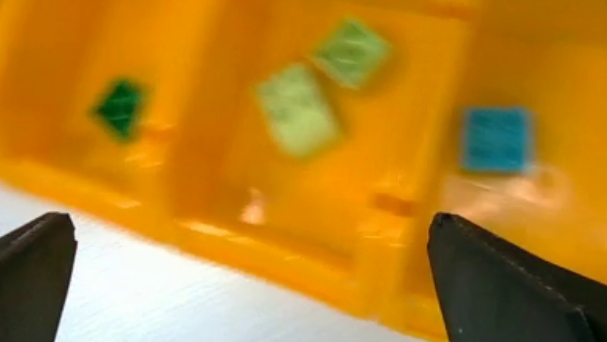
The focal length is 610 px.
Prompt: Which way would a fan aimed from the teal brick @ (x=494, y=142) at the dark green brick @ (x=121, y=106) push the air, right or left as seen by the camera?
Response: left

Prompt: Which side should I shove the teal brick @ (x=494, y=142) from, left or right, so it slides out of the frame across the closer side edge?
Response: left

